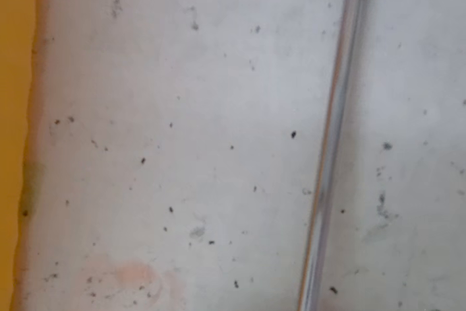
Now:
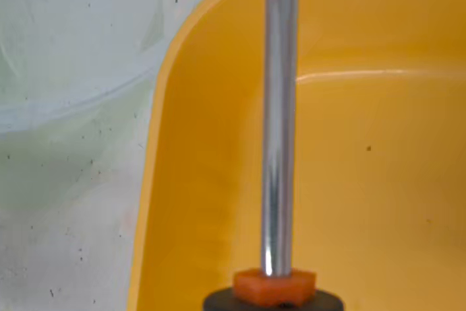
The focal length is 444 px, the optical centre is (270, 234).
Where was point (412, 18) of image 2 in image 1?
out of view
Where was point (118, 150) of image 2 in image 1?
out of view
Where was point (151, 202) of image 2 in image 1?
out of view
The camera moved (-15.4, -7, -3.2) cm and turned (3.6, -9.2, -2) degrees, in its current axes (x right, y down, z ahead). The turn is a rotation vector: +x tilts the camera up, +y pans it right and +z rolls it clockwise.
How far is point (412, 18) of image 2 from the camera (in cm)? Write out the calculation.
Match in image 1: out of view, so can't triangulate
Depth ≈ 17.7 cm
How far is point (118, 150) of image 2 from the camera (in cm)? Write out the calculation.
Match in image 1: out of view, so can't triangulate
Depth ≈ 27.6 cm
